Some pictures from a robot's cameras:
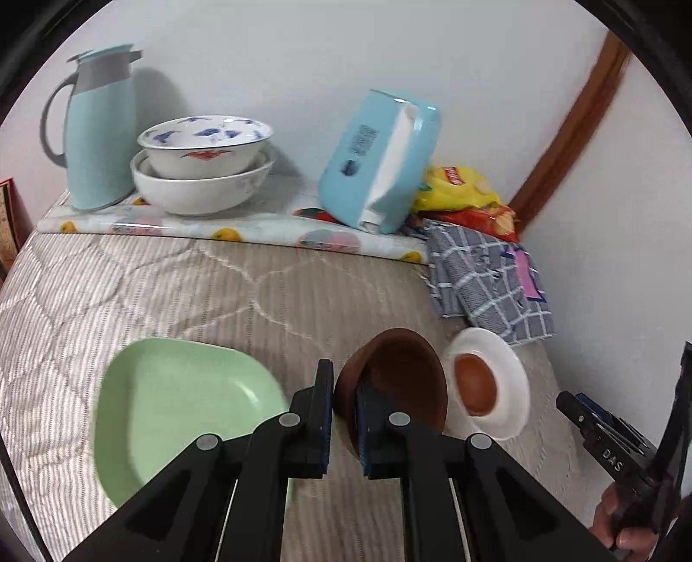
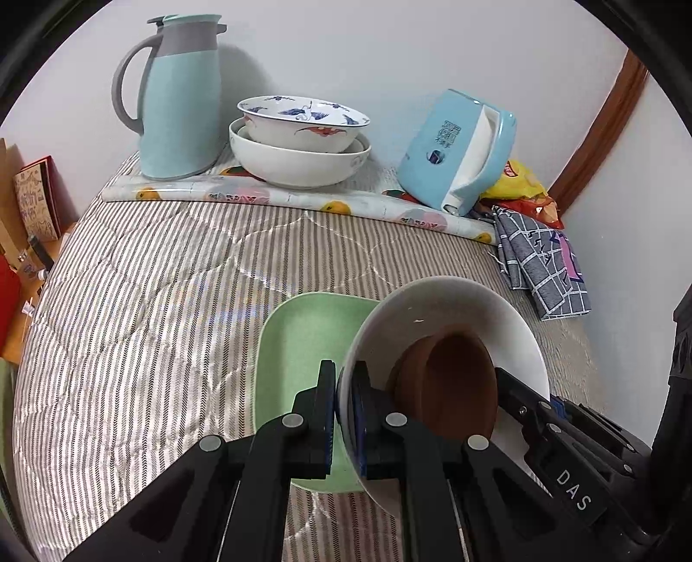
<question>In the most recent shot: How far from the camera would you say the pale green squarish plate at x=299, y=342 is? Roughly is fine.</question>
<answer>approximately 199 mm</answer>
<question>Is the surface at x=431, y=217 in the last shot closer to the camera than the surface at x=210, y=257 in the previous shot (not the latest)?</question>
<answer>no</answer>
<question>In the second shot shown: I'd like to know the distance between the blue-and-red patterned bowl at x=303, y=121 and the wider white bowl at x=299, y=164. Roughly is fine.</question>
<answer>approximately 50 mm</answer>
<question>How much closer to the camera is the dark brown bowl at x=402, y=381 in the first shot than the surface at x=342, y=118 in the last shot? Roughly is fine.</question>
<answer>208 mm</answer>
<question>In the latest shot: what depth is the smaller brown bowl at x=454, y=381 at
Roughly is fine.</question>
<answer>approximately 123 mm</answer>
